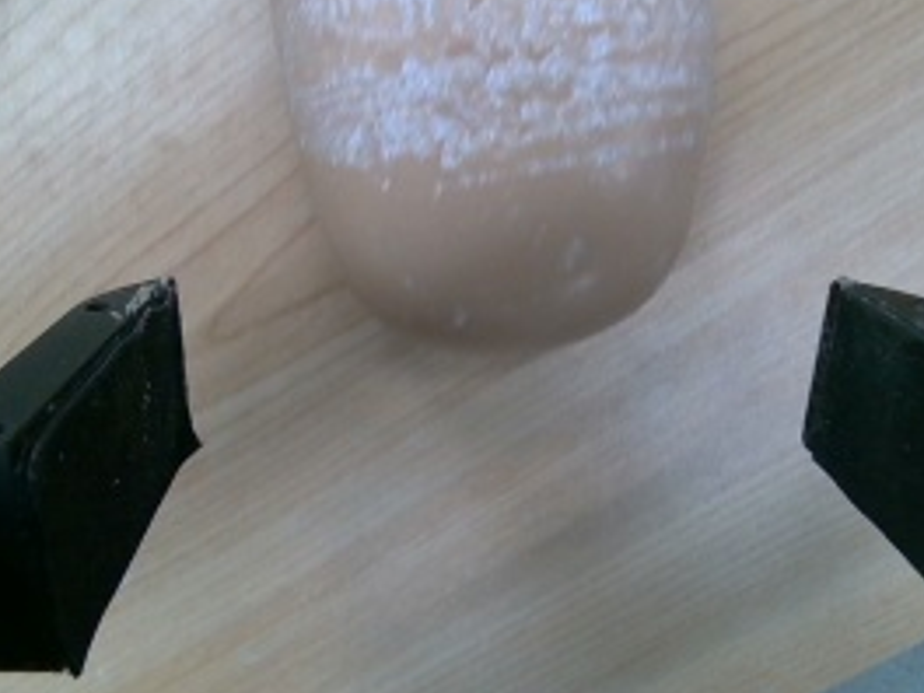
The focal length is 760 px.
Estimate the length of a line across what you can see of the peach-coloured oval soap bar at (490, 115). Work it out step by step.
Real size ≈ 5.5 cm
Edges: (292, 115), (708, 115)
Apparent size = 708 − 292 = 416 px
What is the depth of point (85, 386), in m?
0.07
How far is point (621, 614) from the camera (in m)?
0.15
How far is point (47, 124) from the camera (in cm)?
12.4
